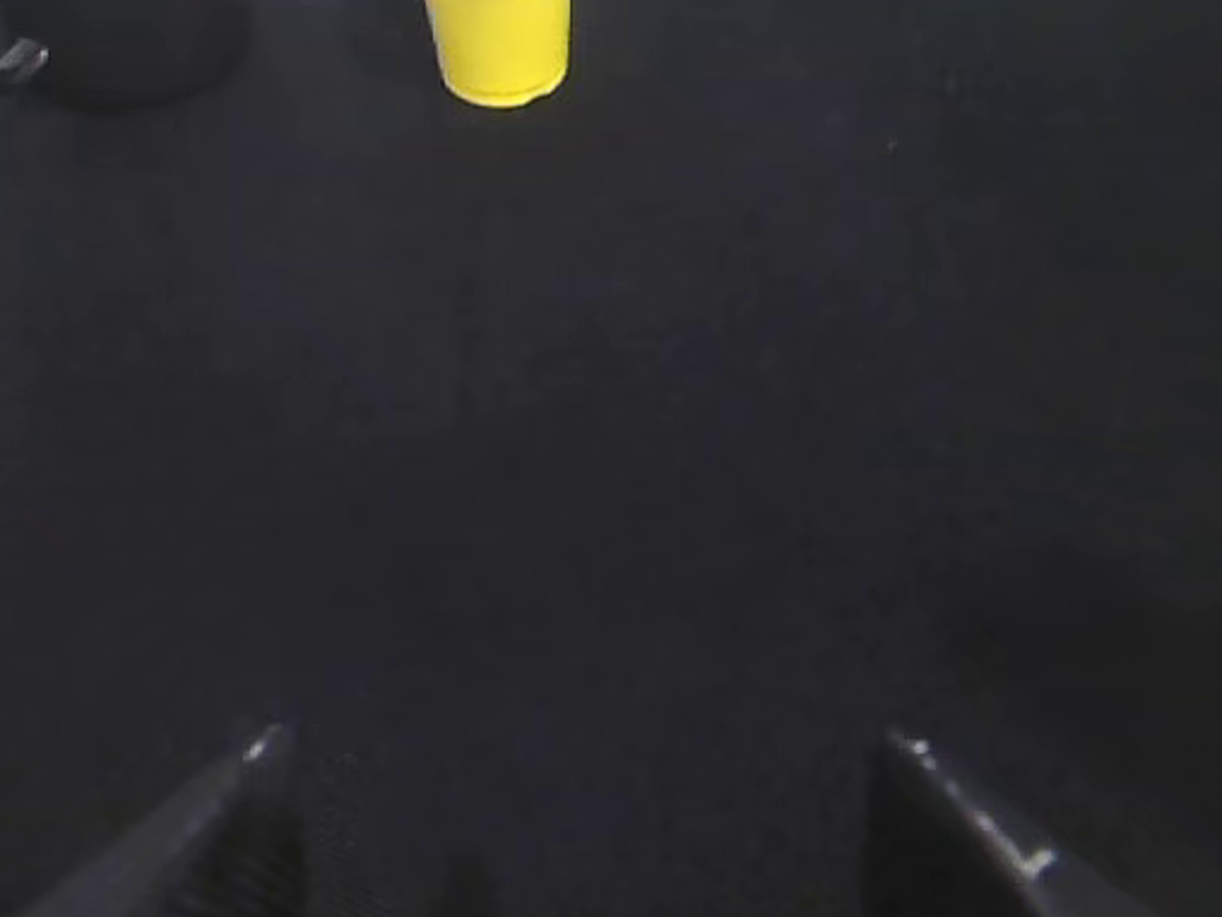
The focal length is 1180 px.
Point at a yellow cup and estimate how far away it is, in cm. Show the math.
Position in the image: (499, 18)
Edges: (434, 36), (568, 36)
Span in pixels = 568 − 434 = 134 px
Physical span ≈ 4.8 cm
Distance from the camera = focal length × physical span ÷ span in pixels = 1180 × 4.8 ÷ 134 = 42.3 cm
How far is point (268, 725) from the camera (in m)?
0.29
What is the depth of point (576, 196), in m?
0.40
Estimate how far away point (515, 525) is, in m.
0.33
